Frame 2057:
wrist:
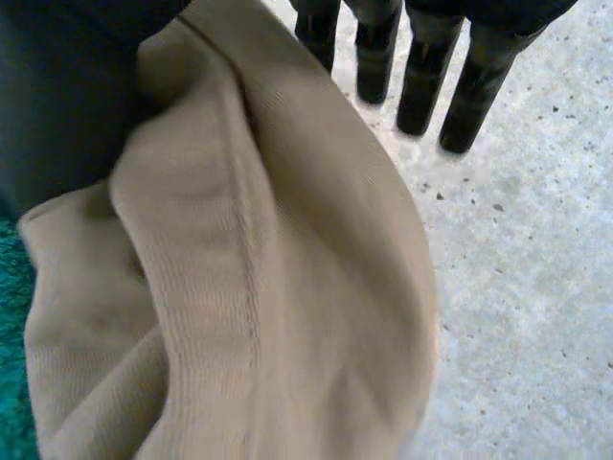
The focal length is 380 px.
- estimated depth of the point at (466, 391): 48 cm
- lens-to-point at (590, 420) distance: 45 cm
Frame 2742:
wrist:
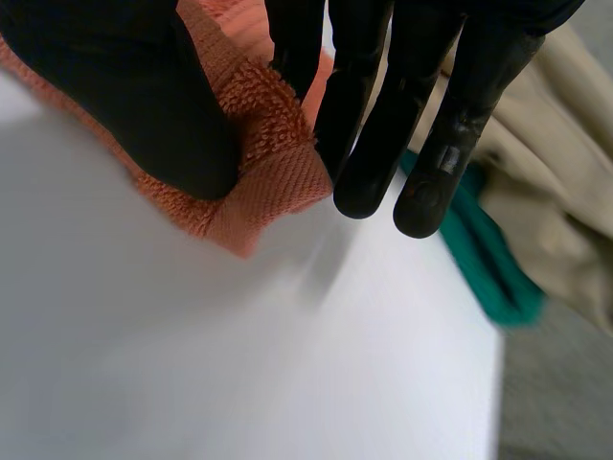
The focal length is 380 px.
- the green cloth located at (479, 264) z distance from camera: 24 cm
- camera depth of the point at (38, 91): 11 cm
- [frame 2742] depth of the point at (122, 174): 12 cm
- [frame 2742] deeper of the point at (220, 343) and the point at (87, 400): the point at (220, 343)
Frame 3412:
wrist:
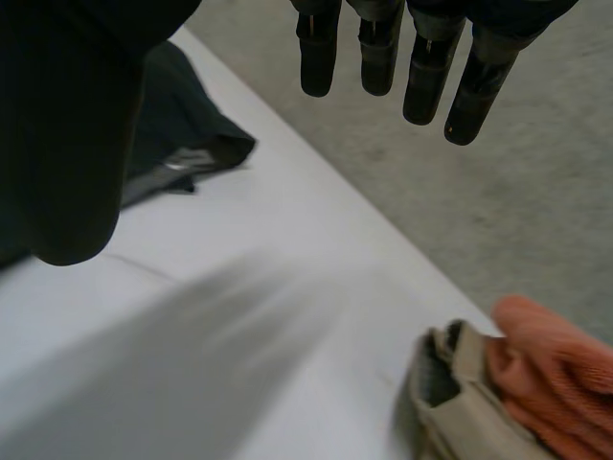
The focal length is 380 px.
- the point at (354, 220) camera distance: 56 cm
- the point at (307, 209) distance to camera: 48 cm
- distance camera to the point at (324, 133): 70 cm
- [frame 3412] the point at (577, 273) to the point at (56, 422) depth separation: 43 cm
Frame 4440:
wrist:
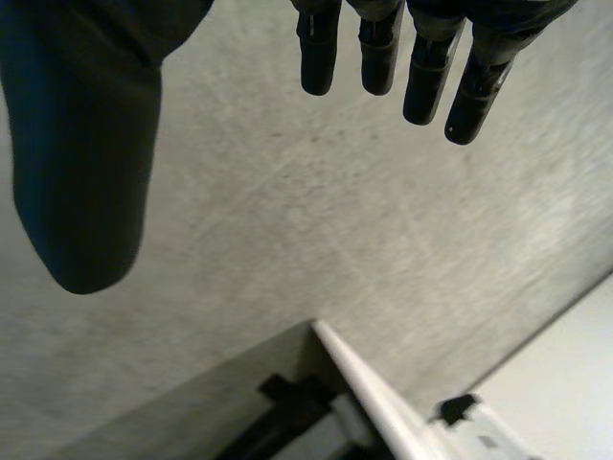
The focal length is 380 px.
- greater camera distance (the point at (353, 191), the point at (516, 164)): the point at (516, 164)
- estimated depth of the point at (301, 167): 83 cm
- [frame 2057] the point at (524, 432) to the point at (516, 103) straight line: 42 cm
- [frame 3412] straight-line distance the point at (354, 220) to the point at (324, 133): 22 cm
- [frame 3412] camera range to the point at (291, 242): 38 cm
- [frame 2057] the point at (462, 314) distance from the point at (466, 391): 10 cm
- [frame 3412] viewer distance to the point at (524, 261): 61 cm
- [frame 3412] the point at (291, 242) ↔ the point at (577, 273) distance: 48 cm
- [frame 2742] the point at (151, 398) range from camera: 11 cm
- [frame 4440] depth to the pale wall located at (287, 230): 90 cm
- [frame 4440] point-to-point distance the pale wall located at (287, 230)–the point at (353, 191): 19 cm
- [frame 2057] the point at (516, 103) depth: 49 cm
